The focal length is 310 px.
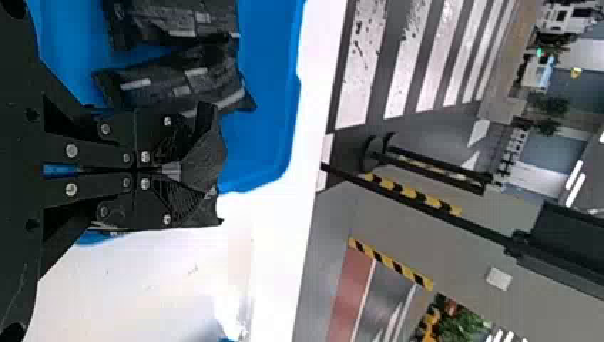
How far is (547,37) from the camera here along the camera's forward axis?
24.865ft

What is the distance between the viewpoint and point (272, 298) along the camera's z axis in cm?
61.2

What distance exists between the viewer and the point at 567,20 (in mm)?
6899

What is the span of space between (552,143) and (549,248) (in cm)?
1067.4

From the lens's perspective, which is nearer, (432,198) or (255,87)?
(255,87)

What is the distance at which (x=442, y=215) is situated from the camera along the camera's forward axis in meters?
1.522

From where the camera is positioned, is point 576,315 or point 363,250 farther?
point 363,250

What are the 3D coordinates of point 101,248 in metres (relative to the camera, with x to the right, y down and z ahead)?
(-0.203, 0.080, 0.310)

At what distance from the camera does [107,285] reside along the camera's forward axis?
1.074ft

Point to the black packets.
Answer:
(178, 74)

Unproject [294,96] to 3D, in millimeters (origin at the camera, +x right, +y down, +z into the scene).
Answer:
(-9, -83, 349)

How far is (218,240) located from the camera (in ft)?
1.427

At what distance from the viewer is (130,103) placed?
0.255m

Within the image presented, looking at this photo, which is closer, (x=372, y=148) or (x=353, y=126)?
(x=353, y=126)

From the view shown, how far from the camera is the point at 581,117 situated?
8368 mm

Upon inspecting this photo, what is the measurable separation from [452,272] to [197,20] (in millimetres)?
2548

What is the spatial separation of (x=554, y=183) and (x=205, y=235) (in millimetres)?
12326

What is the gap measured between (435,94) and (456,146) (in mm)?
2209
